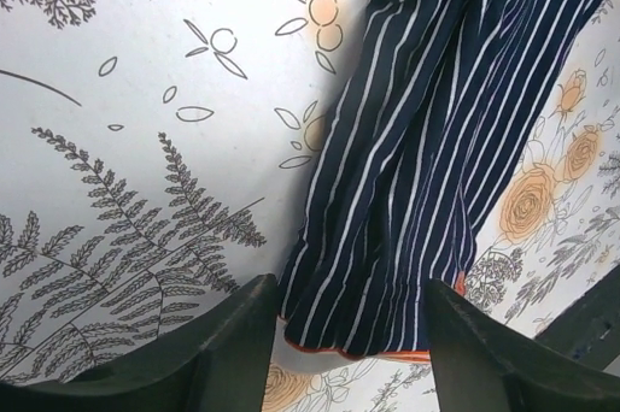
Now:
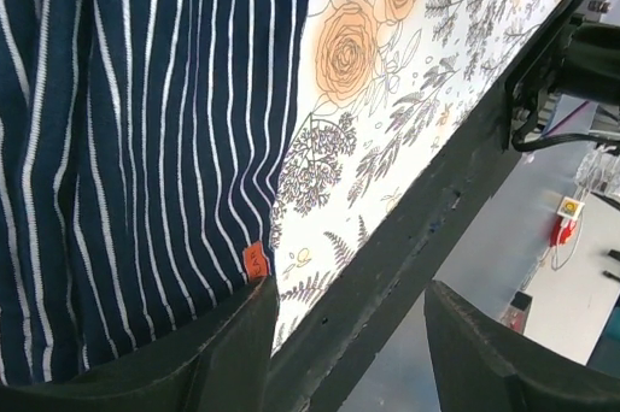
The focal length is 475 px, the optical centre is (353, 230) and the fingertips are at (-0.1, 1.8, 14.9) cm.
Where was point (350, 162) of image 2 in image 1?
[513, 286]
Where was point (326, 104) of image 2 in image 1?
[503, 241]
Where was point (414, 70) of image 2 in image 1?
[581, 217]
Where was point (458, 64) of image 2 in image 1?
out of view
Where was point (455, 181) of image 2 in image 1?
[606, 313]
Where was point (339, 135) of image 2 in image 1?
[509, 265]
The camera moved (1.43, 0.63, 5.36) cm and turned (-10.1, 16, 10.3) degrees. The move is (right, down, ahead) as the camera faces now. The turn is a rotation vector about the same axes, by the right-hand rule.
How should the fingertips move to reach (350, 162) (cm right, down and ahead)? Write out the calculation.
In image 1: (513, 286)
Lens distortion: small
Without the rotation = (513, 286) rotated by (10.1, -16, -10.3) degrees = (375, 185)
Disparity in x = 375 - 350 = 25 px
Pixels from centre = 375 - 353 = 22 px
Depth = (focal length * move right - pixels from centre * move ahead) / disparity = (475 * 1.43 - 22 * 5.36) / 25 = (679.25 - 117.92) / 25 = 561.33 / 25 = 22.5 cm
Right of the camera = (x - centre x) * depth / focal length = (350 - 353) * 22.5 / 475 = -0.1 cm
Down from the camera = (y - centre y) * depth / focal length = (162 - 230) * 22.5 / 475 = -3.2 cm
From the fingertips = (right, down, depth) - fingertips = (-0.1, -3.2, 22.5) - (-0.1, 1.8, 14.9) = (0.0, -5.0, 7.6) cm
Between the fingers? no
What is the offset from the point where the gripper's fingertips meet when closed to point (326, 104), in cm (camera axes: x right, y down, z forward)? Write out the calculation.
In image 1: (503, 241)
Lens distortion: small
Without the rotation = (503, 241) rotated by (10.1, -16, -10.3) degrees = (359, 143)
Disparity in y = 143 - 104 = 39 px
Pixels from centre = 143 - 230 = -87 px
Depth = (focal length * move down - pixels from centre * move ahead) / disparity = (475 * 0.63 - (-87) * 5.36) / 39 = (299.25 - (-466.32)) / 39 = 765.57 / 39 = 19.6 cm
Right of the camera = (x - centre x) * depth / focal length = (326 - 353) * 19.6 / 475 = -1.1 cm
Down from the camera = (y - centre y) * depth / focal length = (104 - 230) * 19.6 / 475 = -5.2 cm
From the fingertips = (right, down, depth) - fingertips = (-1.1, -5.2, 19.6) - (-0.1, 1.8, 14.9) = (-1.0, -7.0, 4.7) cm
Between the fingers? no
